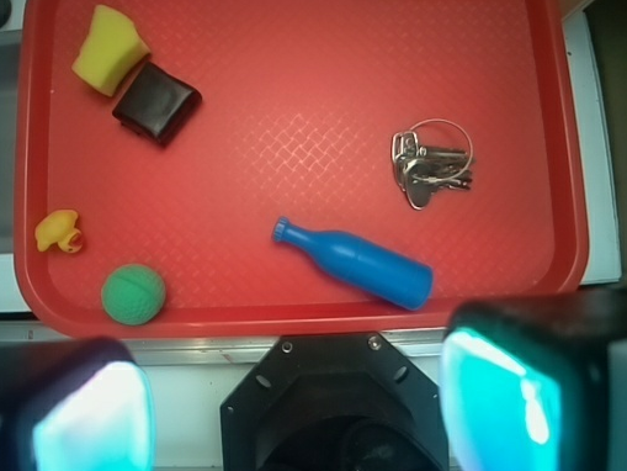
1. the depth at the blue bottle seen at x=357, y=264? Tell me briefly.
27.4 cm from the camera.
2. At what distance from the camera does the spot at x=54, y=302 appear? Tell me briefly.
About 27.9 cm from the camera.
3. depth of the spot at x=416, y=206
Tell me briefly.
Looks like 29.8 cm.
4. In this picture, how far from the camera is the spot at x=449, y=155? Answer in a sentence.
That's 30.0 cm.
